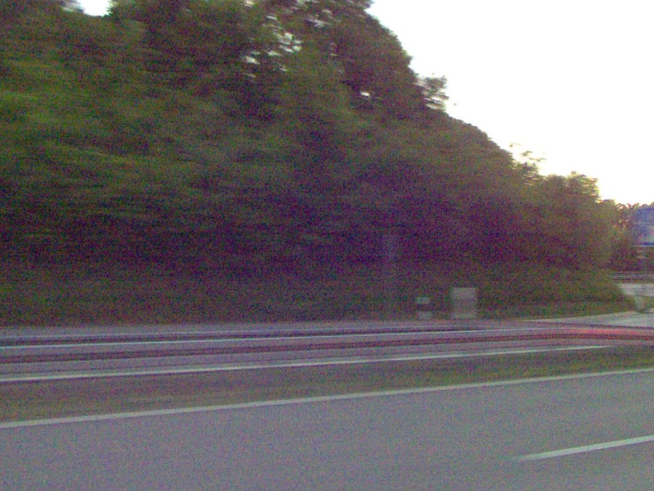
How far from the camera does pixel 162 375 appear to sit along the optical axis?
10.5 m

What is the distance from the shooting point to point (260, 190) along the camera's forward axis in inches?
1016

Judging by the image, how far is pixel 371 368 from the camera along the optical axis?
464 inches

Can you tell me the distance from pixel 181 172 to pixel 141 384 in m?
14.3

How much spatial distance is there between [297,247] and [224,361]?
53.4 ft

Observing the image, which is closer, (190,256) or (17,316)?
(17,316)

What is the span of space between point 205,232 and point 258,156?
6263 millimetres

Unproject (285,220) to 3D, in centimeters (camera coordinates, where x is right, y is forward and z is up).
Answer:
(-152, 2547, 87)

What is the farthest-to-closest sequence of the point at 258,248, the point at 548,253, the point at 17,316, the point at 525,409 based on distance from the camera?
the point at 548,253 > the point at 258,248 > the point at 17,316 > the point at 525,409

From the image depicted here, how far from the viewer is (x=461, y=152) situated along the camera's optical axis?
32.9 meters

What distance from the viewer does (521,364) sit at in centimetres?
1312

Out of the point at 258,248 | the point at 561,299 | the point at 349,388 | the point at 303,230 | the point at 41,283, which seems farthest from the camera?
the point at 561,299

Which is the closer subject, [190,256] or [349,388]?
[349,388]

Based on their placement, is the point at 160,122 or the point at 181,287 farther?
the point at 160,122

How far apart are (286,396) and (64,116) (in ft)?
62.1

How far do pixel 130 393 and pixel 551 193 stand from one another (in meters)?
28.4

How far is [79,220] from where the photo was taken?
864 inches

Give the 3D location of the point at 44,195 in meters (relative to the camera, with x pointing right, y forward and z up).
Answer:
(-8.74, 21.52, 1.49)

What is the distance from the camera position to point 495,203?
1166 inches

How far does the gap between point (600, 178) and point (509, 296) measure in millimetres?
17664

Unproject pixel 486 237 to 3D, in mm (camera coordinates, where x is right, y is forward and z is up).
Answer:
(7216, 30909, 332)

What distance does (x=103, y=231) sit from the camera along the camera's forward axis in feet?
72.8

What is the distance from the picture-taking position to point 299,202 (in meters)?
26.5
